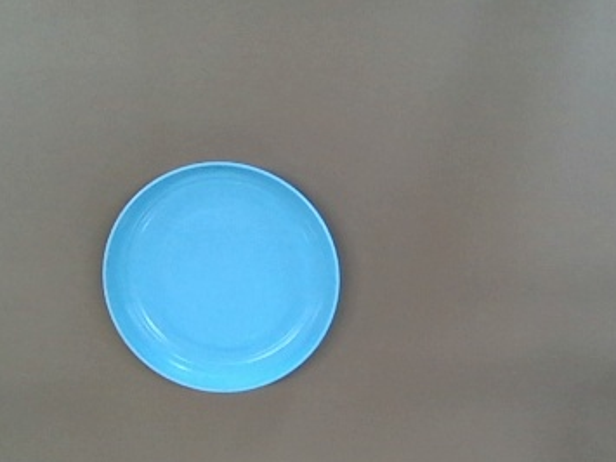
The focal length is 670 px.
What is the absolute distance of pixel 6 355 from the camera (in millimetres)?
598

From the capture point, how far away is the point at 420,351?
598 mm

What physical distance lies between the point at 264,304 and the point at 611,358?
31.5 cm

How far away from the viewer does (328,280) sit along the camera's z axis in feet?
1.884

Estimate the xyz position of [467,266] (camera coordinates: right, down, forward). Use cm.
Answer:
(13.9, 3.2, 58.6)

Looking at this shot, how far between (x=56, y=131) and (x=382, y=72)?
277mm

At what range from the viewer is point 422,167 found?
1.881 ft

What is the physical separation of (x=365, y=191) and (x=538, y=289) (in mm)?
176

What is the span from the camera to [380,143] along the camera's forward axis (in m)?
0.570

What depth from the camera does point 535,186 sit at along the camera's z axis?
576mm

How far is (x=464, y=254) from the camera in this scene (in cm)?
58.4

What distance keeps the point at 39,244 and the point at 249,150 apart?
0.202m

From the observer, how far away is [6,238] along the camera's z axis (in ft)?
1.908

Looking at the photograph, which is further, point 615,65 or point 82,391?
point 82,391

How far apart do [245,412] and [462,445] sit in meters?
0.203

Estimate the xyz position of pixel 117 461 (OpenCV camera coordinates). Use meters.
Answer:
(-0.180, 0.217, 0.614)

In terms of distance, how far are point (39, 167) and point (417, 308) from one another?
0.349 metres

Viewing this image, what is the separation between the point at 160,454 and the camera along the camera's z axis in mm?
613

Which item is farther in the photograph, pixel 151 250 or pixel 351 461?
pixel 351 461

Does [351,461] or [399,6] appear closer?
[399,6]

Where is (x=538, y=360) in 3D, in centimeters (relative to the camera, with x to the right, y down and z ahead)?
(20.7, 11.7, 59.9)
